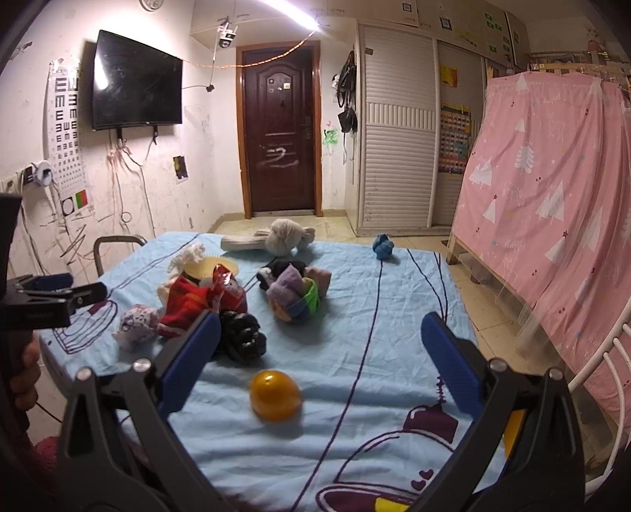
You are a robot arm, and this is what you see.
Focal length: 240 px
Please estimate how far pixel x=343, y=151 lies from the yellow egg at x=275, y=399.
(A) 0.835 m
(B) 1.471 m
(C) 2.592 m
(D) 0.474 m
C

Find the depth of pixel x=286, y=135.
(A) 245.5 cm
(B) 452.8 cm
A

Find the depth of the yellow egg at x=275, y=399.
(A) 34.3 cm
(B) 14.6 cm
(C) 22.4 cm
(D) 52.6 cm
B

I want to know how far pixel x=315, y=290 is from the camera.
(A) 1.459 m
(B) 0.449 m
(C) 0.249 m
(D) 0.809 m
C

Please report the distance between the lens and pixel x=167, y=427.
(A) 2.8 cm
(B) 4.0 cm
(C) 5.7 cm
B

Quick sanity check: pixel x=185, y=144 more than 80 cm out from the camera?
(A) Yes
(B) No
A

